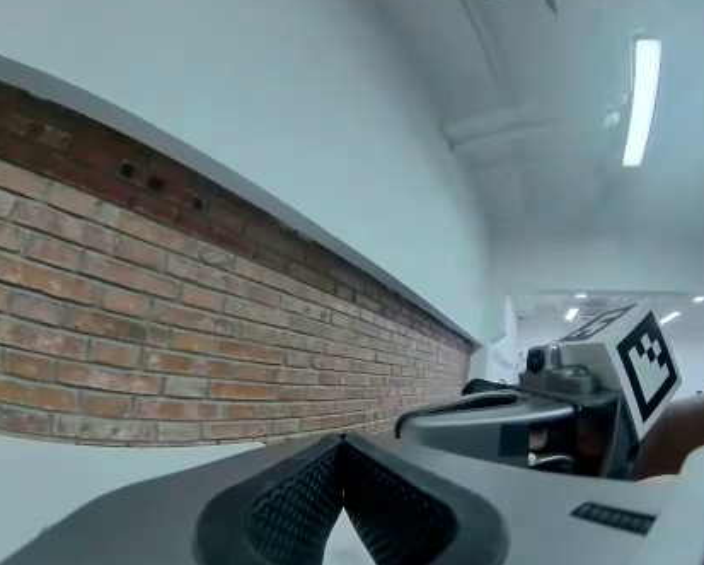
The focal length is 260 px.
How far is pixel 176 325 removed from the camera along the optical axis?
55.1 cm

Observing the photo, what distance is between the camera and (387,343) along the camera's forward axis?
4.315ft

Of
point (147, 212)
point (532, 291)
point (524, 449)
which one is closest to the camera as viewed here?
point (524, 449)

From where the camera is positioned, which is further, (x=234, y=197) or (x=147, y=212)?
(x=234, y=197)

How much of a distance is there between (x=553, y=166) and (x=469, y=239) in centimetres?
131.5

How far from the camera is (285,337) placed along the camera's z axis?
81.3 centimetres

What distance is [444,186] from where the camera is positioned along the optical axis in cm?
171.8

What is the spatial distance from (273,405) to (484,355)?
2.73m

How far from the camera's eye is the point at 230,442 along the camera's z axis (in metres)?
0.62

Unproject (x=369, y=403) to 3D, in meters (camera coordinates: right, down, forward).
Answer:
(0.086, 0.593, 1.173)

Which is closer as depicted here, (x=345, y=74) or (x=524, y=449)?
(x=524, y=449)

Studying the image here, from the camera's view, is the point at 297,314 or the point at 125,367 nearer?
the point at 125,367

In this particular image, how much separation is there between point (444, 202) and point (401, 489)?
1.85 meters

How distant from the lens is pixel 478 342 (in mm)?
2570

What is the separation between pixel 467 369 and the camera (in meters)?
2.72

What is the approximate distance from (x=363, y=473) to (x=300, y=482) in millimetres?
26

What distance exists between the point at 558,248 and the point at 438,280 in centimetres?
226.2

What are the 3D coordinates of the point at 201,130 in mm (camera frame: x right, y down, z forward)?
(-328, -346, 489)

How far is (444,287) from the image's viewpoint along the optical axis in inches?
64.00

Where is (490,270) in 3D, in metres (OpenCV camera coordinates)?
(1.704, -0.172, 2.985)

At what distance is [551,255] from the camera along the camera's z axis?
2660 mm

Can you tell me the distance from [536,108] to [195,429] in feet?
8.14

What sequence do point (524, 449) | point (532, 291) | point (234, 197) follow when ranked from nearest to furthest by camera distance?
point (524, 449), point (234, 197), point (532, 291)
